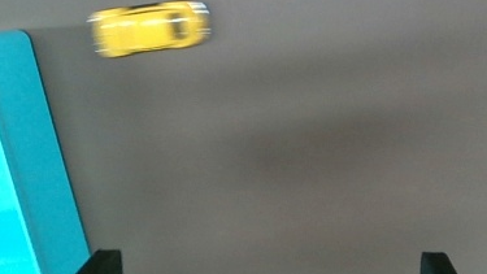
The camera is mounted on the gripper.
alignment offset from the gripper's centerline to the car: Left by 14.2cm; up by 7.6cm.
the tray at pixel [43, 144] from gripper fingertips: 42.4cm.
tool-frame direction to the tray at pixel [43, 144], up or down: Down.
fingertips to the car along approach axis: 33.1cm.
